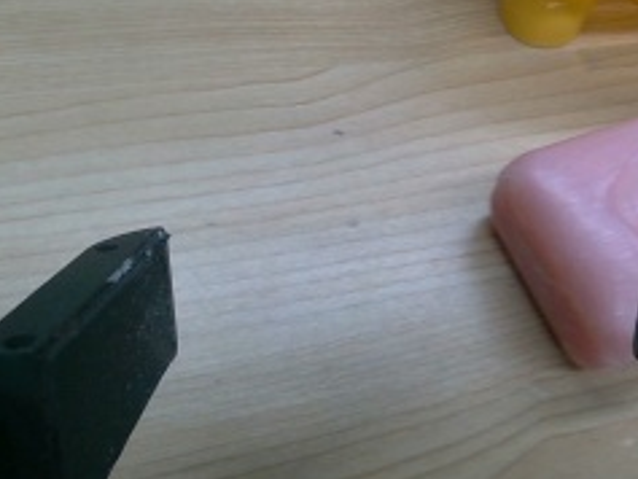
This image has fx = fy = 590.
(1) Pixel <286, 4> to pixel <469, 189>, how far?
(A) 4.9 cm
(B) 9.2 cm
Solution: B
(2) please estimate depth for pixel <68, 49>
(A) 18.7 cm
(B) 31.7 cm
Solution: A
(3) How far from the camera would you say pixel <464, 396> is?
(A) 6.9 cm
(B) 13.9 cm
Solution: B
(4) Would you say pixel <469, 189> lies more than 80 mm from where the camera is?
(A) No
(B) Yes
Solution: B
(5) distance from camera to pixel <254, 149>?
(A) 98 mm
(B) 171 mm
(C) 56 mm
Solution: B
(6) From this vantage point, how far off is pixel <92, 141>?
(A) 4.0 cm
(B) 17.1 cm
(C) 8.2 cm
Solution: B
